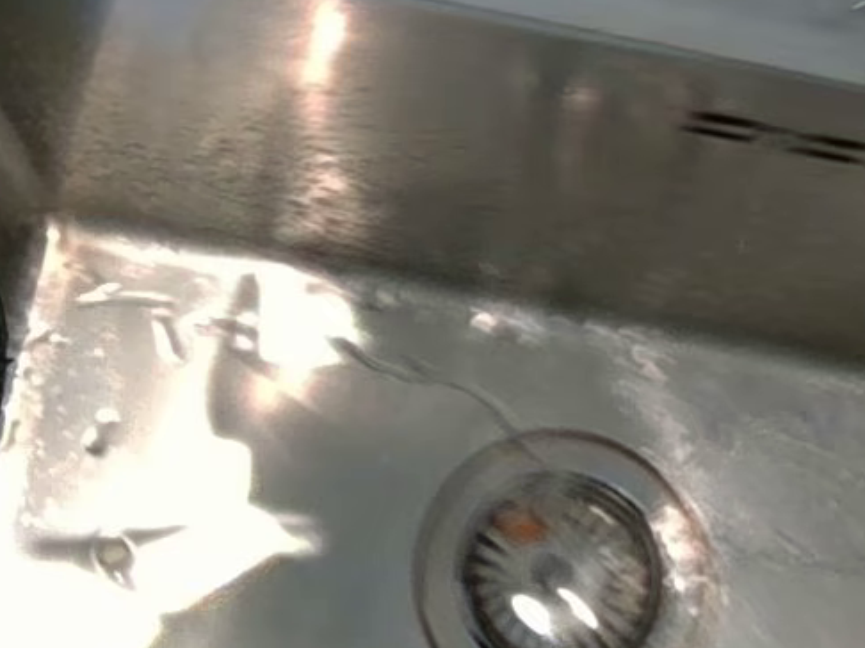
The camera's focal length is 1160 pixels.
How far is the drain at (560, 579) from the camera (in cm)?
49.6
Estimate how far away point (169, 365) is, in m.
0.491
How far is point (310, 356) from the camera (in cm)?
49.5
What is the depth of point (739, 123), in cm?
34.3
